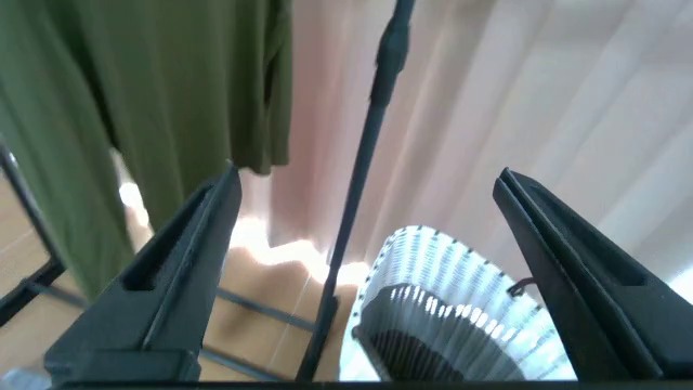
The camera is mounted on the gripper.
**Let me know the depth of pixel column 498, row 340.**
Maybe 61.8 centimeters.

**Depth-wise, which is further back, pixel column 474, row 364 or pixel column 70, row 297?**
Pixel column 70, row 297 is deeper.

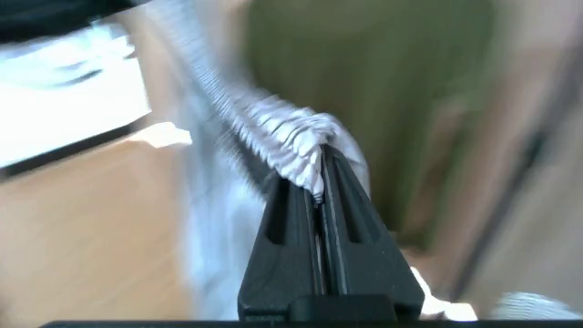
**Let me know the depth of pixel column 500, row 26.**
Maybe 52.5 centimeters.

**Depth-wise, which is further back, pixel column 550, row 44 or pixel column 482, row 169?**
Pixel column 482, row 169 is deeper.

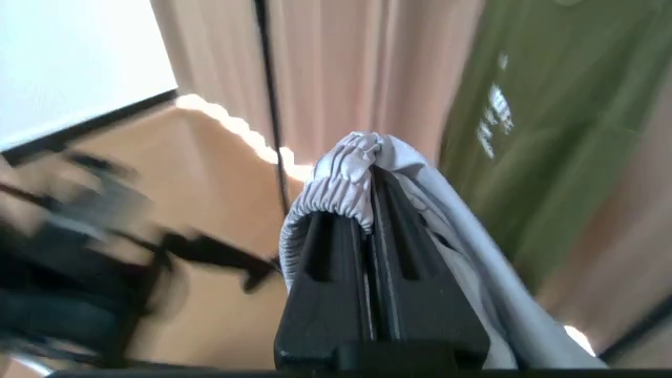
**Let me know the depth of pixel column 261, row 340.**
Maybe 93.8 centimeters.

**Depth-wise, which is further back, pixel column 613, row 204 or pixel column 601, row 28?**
Pixel column 613, row 204 is deeper.

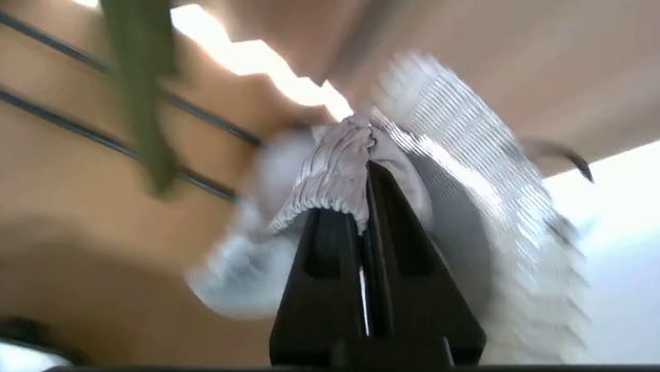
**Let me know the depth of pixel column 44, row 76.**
Maybe 68.8 centimeters.

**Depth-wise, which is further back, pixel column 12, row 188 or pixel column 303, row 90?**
Pixel column 303, row 90 is deeper.

